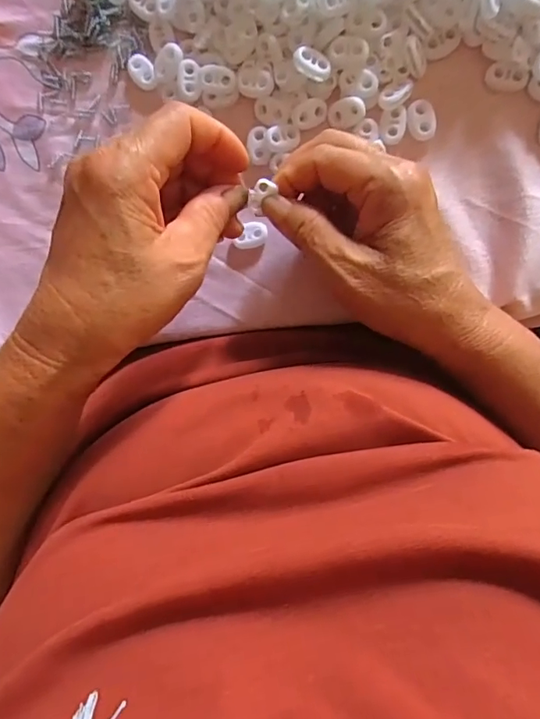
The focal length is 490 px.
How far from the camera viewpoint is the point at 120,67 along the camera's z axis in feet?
1.014

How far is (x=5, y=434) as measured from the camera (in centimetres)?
21.4

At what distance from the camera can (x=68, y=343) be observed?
0.675ft

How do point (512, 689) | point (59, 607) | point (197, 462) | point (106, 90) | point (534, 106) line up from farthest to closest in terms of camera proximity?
point (106, 90), point (534, 106), point (197, 462), point (59, 607), point (512, 689)

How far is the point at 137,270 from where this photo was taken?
8.14 inches

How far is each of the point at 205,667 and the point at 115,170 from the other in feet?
0.603

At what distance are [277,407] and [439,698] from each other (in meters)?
0.124

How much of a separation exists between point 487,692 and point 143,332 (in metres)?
0.180

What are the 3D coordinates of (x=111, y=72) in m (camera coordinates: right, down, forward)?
(-0.100, -0.182, 0.310)

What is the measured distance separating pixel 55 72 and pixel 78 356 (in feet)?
0.720

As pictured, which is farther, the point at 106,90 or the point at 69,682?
the point at 106,90

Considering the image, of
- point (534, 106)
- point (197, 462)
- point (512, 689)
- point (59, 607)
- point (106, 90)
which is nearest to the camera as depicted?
point (512, 689)

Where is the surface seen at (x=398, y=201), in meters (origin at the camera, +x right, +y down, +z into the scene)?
(0.059, -0.072, 0.224)

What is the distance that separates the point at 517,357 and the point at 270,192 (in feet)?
0.497

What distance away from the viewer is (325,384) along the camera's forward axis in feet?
0.770

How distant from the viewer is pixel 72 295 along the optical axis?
0.204 meters

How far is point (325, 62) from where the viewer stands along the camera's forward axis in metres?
0.275

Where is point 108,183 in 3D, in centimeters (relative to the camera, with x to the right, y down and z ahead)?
(-6.5, -7.1, 19.7)

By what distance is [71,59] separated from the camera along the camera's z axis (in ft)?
1.022

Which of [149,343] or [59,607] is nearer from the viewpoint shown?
[59,607]

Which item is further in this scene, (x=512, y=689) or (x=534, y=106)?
(x=534, y=106)

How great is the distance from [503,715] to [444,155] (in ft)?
0.882

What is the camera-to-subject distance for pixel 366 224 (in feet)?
0.780
